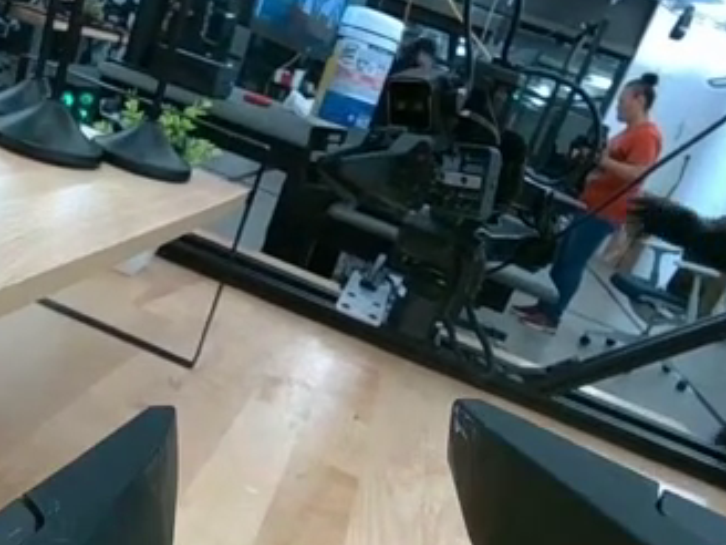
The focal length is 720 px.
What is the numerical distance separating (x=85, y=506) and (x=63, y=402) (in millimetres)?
400

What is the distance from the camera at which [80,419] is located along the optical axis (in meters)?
0.418

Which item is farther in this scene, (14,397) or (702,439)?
(702,439)

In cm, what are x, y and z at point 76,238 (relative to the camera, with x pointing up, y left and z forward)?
(1.4, 11.6, 27.6)

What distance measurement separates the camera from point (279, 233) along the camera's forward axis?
1.177 m

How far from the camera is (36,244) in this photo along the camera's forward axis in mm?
253

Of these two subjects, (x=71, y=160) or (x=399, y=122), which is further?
(x=399, y=122)

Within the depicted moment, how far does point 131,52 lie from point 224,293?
0.597 meters

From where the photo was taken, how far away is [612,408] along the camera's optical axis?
0.822 meters

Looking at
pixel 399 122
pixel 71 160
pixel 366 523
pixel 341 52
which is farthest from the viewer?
pixel 341 52

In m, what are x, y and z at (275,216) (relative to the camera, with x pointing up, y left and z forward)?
(0.092, 0.147, 1.175)

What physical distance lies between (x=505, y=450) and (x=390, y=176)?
50.8 centimetres

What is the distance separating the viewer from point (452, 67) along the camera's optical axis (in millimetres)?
630

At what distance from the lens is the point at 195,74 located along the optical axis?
45.14 inches

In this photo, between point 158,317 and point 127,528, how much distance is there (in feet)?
1.835

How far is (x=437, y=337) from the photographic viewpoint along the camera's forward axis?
78.7 cm

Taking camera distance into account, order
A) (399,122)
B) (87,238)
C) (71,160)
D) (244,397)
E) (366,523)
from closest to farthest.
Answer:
(87,238)
(71,160)
(366,523)
(244,397)
(399,122)

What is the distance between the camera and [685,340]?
77.3 centimetres

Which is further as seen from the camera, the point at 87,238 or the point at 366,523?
the point at 366,523

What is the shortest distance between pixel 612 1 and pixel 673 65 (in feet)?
1.732

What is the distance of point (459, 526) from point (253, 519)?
0.155 metres

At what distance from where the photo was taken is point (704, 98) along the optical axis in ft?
15.336

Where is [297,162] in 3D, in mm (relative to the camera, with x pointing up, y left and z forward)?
(173, 108, 1144)
